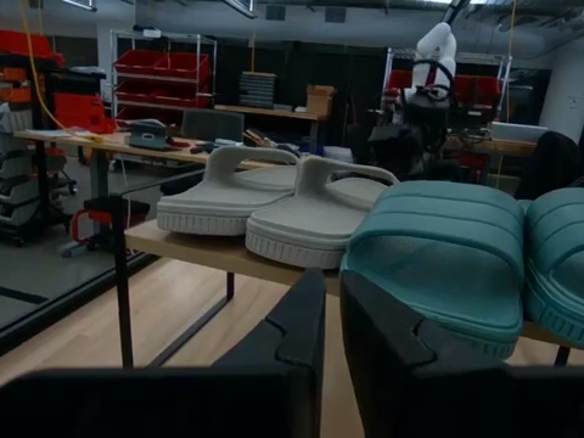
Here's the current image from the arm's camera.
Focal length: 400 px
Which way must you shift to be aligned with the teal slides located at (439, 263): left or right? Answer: Right
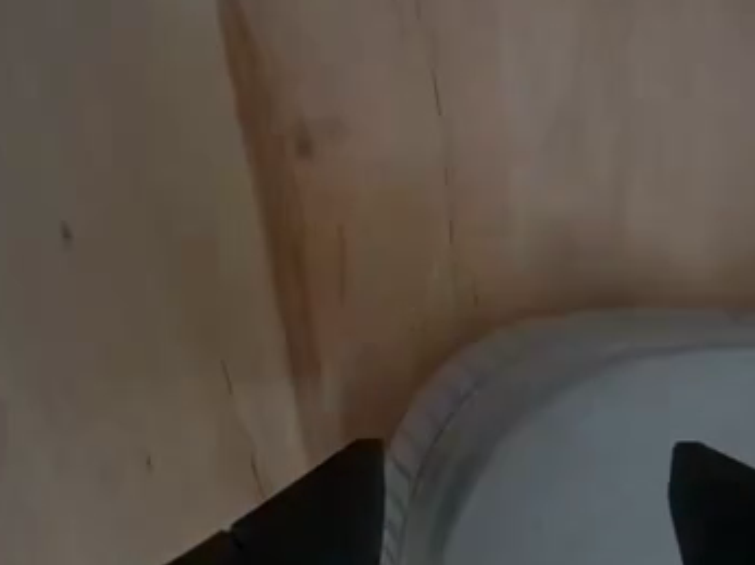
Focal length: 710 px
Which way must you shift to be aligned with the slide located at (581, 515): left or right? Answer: Right
